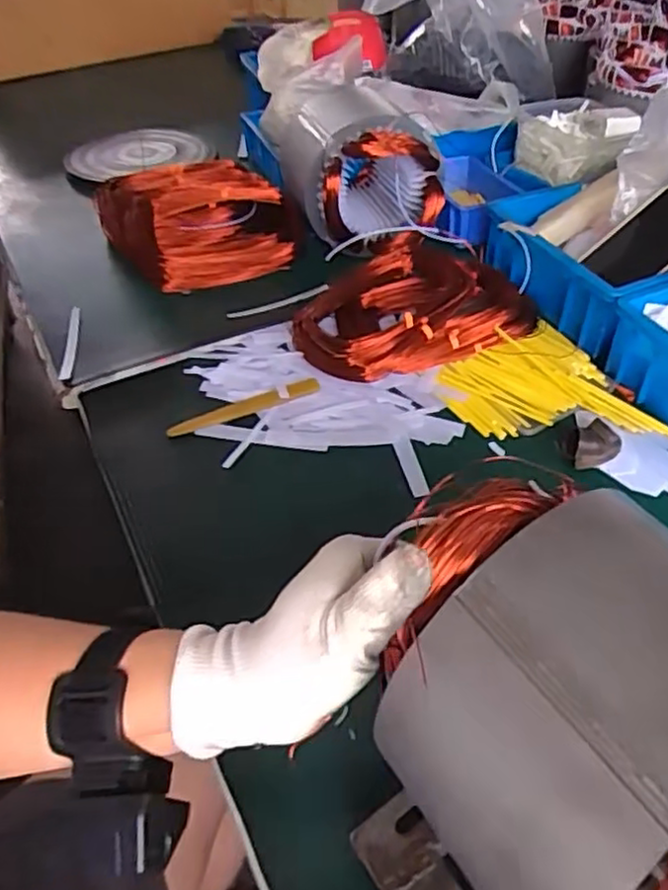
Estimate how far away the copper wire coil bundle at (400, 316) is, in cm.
66.7
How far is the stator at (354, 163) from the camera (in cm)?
76.7
